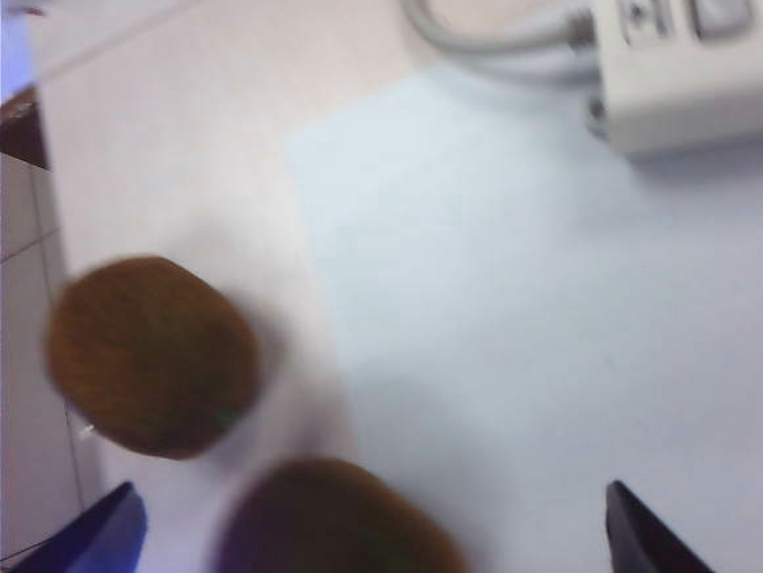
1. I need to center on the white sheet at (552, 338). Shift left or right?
right
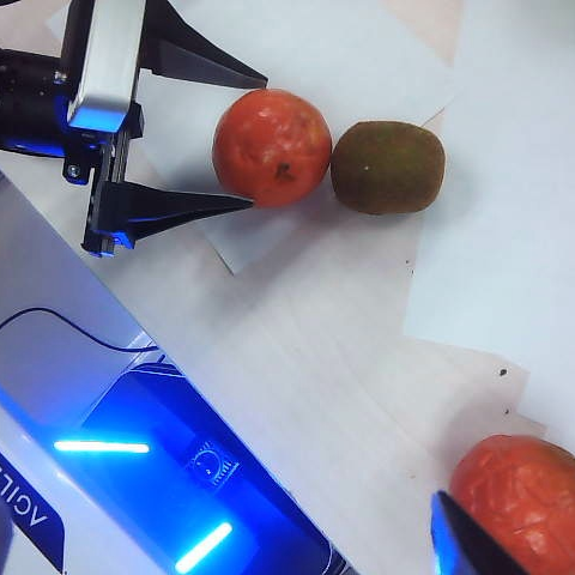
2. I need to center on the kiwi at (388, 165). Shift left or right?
right
